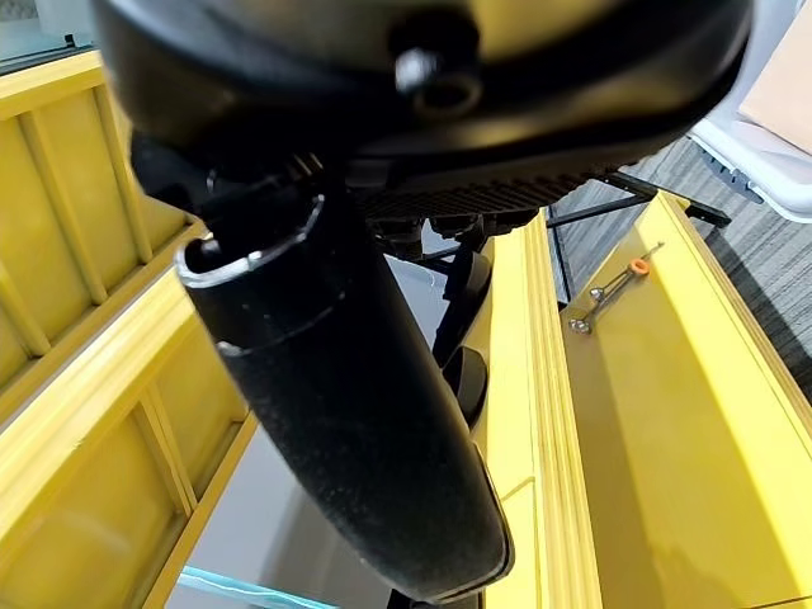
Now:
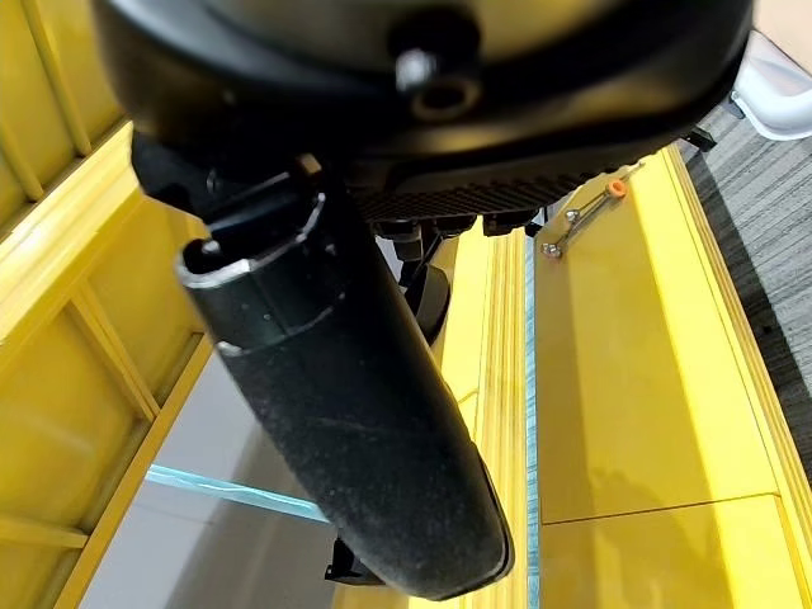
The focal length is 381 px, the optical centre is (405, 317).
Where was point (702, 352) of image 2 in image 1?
[759, 430]
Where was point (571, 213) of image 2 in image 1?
[596, 291]
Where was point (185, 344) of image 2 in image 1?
[225, 433]
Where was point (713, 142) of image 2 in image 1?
[728, 219]
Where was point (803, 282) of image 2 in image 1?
out of view
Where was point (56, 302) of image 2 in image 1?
[127, 404]
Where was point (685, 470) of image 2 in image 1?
[763, 566]
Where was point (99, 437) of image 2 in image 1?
[140, 536]
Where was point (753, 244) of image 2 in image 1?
[788, 312]
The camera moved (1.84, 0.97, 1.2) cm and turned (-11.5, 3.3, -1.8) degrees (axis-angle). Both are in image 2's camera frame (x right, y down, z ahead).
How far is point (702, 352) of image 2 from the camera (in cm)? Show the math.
Match in image 1: (759, 430)
Lens distortion: small
Corrected for the turn = (759, 430) rotated by (11.5, -3.3, 1.8) degrees = (705, 357)
Shift in y = 357 - 352 = 5 px, too small to triangulate
Depth by eye ≈ 54.9 cm
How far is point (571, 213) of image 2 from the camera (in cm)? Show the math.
Match in image 1: (596, 291)
Lens distortion: small
Corrected for the turn = (596, 291) rotated by (11.5, -3.3, 1.8) degrees = (577, 220)
Shift in y = 220 - 213 = 7 px, too small to triangulate
Depth by eye ≈ 99.3 cm
